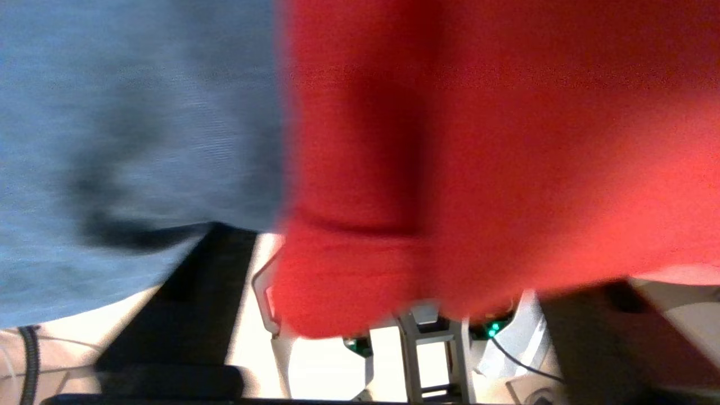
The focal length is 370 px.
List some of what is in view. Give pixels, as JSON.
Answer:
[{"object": "blue sheet", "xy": [112, 113]}]

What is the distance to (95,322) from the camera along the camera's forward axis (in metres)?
0.843

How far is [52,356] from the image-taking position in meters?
0.875
